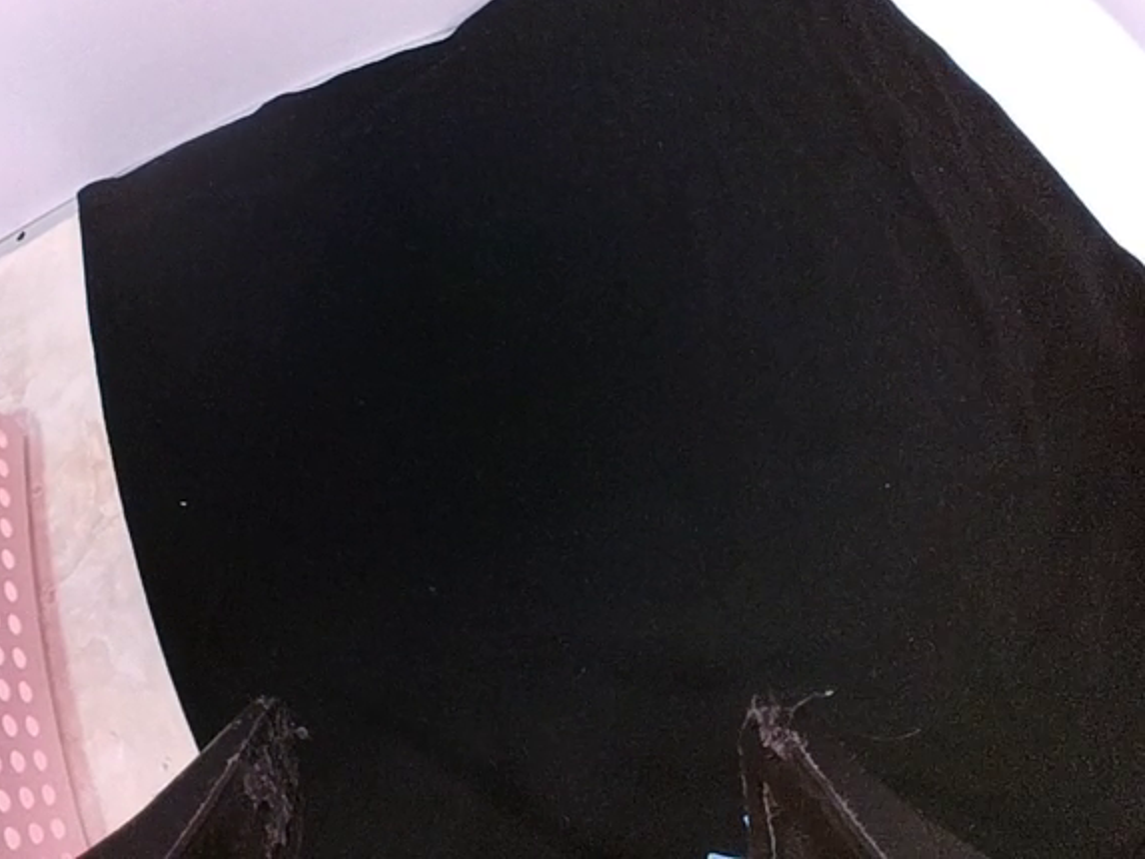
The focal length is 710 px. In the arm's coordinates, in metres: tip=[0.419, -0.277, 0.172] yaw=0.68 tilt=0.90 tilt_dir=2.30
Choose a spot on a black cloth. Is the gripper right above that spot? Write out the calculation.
Black cloth: at (628, 360)
Going straight down, the gripper lands at: (542, 709)
Error right in the image ≈ 0.040 m
Error up in the image ≈ 0.137 m
Image right, in the arm's axes = (cos(yaw), sin(yaw)) = (cos(0.68), sin(0.68)) = (0.778, 0.629)
Image up, in the arm's axes = (-sin(yaw), cos(yaw)) = (-0.629, 0.778)
Move = error right × image right + error up × image up = 0.040 × (0.778, 0.629) + 0.137 × (-0.629, 0.778) = (-0.055, 0.132) m
Target = tip + move = (0.419, -0.277) + (-0.055, 0.132) = (0.364, -0.145) m
Length of the move = √((-0.055)² + 0.132²) = 0.143 m
Lined up (within 0.02 m)? 0.143 ≥ 0.02, so no
